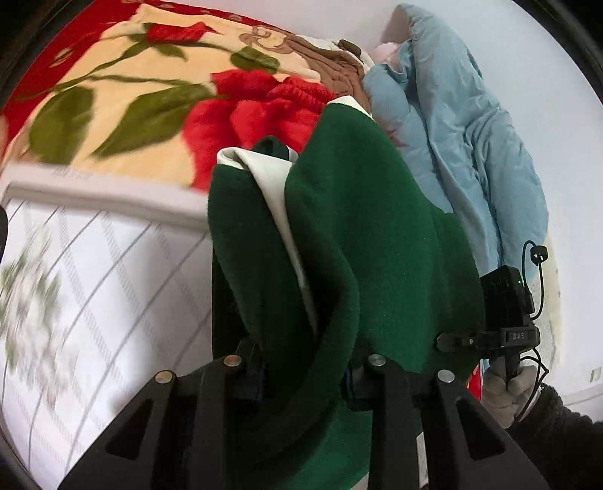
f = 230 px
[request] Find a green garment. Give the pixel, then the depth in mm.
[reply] (358, 234), 111 millimeters
